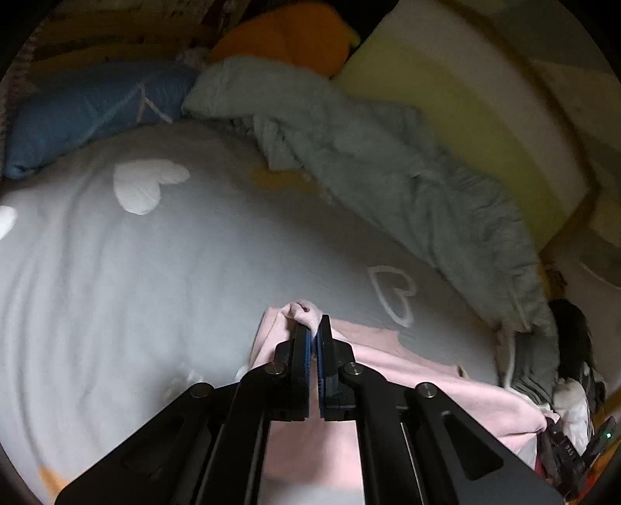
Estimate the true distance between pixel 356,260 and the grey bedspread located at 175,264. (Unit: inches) 10.9
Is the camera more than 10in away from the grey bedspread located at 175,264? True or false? False
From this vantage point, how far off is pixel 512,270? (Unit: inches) 22.9
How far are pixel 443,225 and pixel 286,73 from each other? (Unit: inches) 20.8
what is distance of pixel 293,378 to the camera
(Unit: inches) 3.0
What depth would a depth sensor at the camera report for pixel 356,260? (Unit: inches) 15.3
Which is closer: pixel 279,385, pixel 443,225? pixel 279,385
